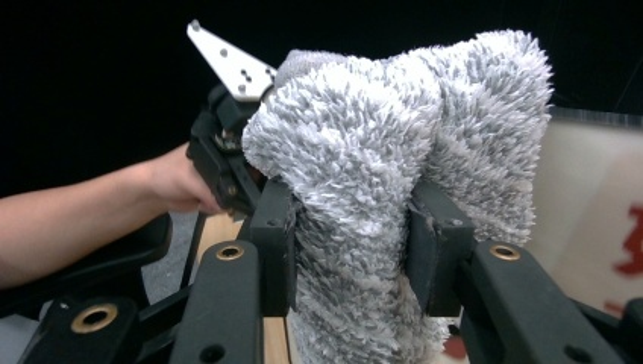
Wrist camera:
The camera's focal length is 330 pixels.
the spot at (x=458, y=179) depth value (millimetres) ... 92
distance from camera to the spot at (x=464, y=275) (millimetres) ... 71
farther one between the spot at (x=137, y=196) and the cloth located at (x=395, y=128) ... spot at (x=137, y=196)
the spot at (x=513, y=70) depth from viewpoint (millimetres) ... 82
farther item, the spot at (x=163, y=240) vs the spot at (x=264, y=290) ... spot at (x=163, y=240)
